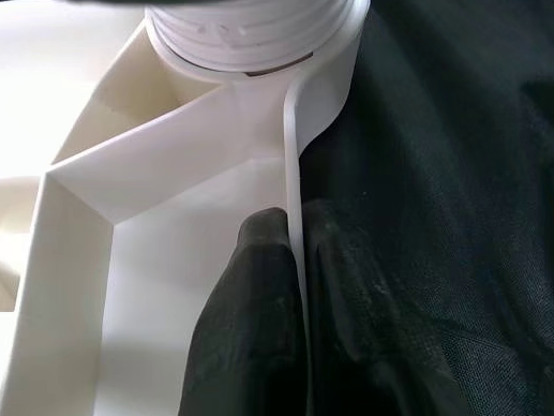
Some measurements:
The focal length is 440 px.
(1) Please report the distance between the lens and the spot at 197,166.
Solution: 13.4 centimeters.
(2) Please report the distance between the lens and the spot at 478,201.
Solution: 12.0 centimeters.
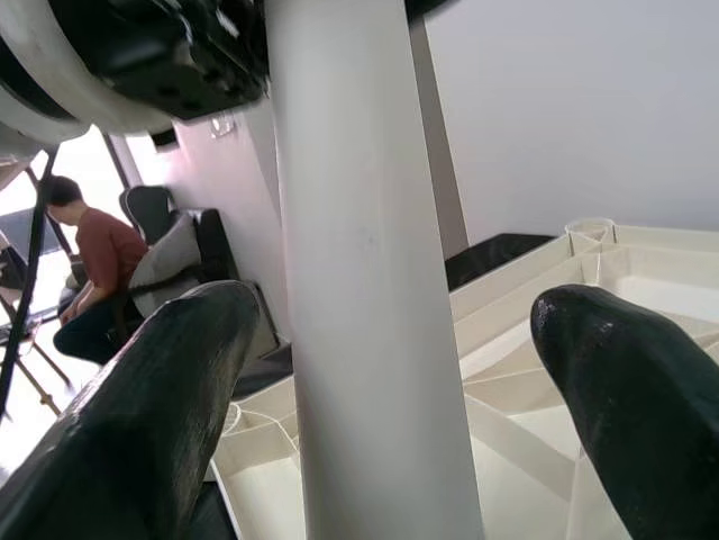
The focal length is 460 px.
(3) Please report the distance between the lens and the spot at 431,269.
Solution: 9.2 centimeters.
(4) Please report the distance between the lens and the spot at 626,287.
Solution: 38.1 centimeters.
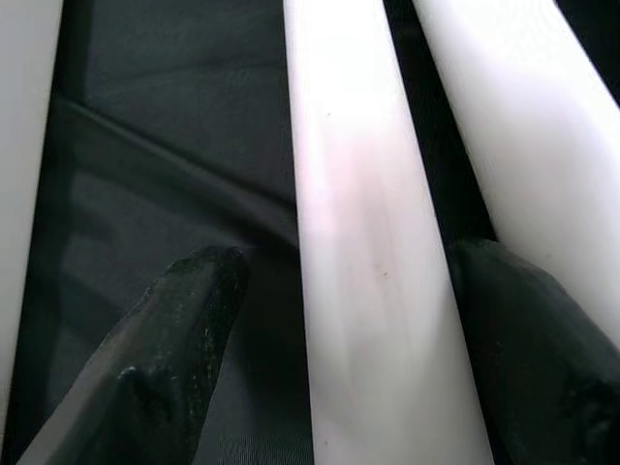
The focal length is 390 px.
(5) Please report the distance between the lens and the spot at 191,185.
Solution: 12.6 centimeters.
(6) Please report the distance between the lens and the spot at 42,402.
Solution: 10.6 centimeters.
